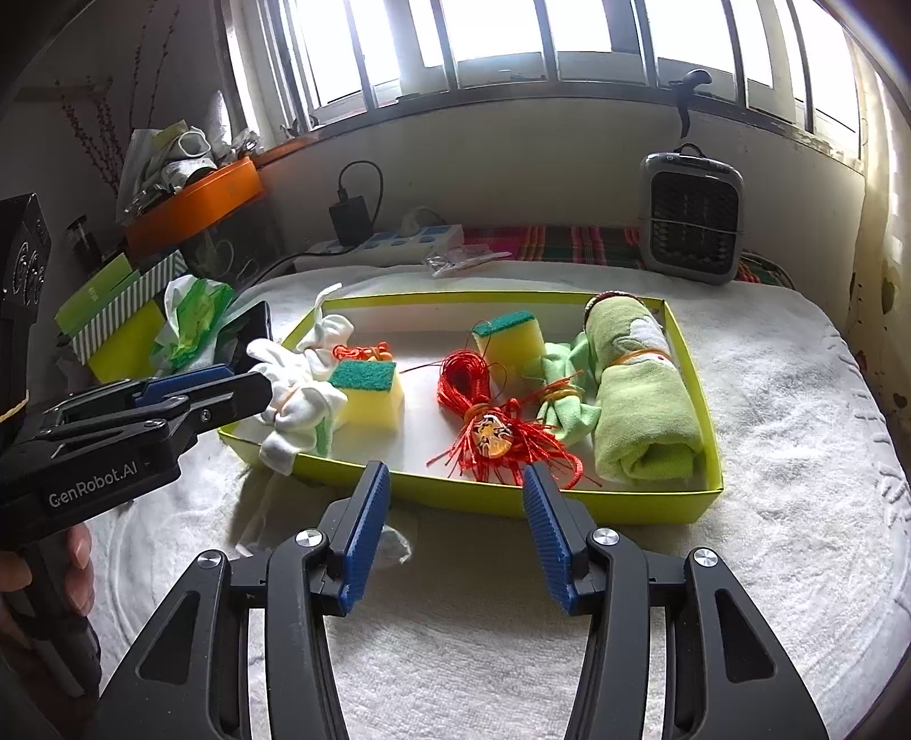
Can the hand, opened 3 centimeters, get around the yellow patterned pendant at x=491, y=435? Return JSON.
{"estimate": true}

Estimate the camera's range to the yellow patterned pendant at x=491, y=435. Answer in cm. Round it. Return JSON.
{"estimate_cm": 17}

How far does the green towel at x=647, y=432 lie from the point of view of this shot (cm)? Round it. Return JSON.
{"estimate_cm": 13}

